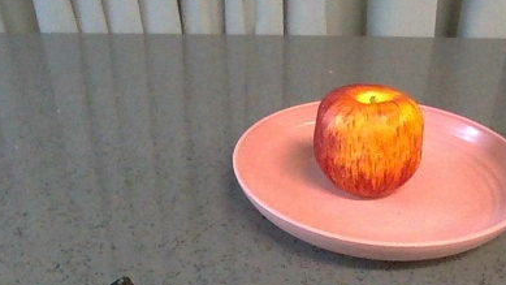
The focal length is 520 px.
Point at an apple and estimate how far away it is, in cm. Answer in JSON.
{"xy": [368, 125], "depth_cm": 30.5}
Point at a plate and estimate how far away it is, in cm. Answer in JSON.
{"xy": [470, 190], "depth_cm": 34.7}
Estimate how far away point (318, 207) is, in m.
0.329
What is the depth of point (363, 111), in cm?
30.9
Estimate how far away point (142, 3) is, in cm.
69.6
